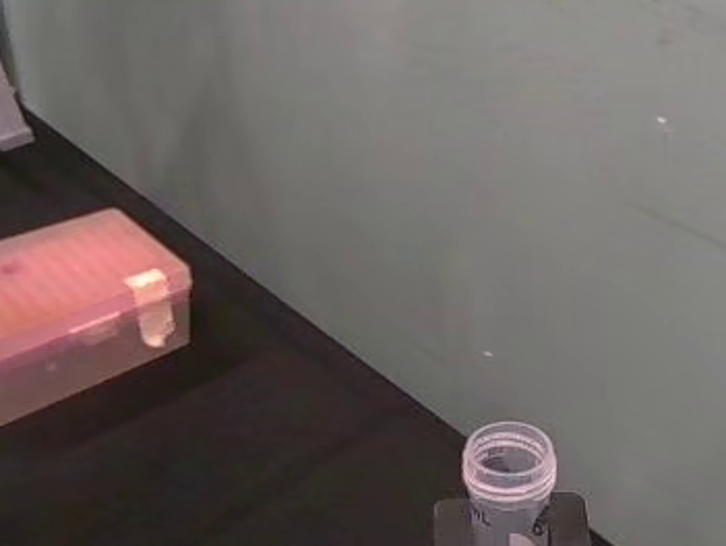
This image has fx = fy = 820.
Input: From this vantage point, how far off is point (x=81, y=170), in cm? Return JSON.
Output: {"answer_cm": 64}
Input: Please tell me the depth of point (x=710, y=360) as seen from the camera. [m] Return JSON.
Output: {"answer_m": 0.71}
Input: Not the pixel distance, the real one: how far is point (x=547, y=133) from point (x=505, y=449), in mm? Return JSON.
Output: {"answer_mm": 637}
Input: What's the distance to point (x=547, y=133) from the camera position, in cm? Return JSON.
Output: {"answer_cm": 75}
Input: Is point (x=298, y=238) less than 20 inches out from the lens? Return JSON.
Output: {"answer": false}
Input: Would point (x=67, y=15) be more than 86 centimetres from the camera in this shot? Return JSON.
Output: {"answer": true}
